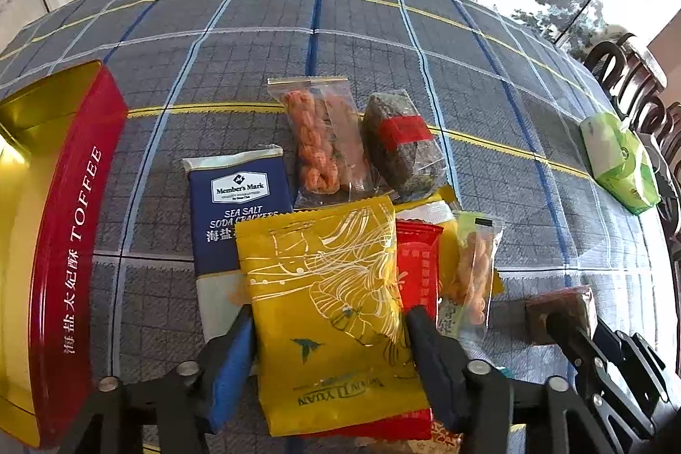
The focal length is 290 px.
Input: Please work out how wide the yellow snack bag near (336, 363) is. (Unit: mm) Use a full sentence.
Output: The real-world width of the yellow snack bag near (336, 363) is close to 57 millimeters.
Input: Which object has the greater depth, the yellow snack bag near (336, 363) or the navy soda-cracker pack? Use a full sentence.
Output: Of the yellow snack bag near (336, 363) and the navy soda-cracker pack, the camera is farther from the navy soda-cracker pack.
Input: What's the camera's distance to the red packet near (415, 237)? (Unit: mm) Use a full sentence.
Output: The red packet near (415, 237) appears at a camera distance of 137 millimeters.
